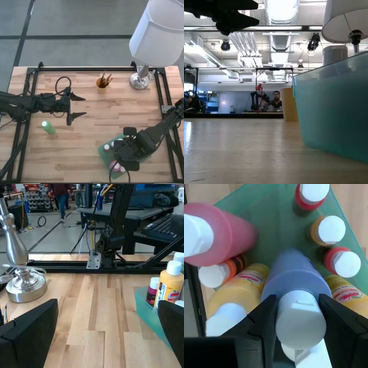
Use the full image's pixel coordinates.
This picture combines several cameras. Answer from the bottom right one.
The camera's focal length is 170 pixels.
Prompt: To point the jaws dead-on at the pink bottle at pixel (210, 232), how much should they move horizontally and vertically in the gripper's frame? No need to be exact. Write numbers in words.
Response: left by six centimetres, up by four centimetres

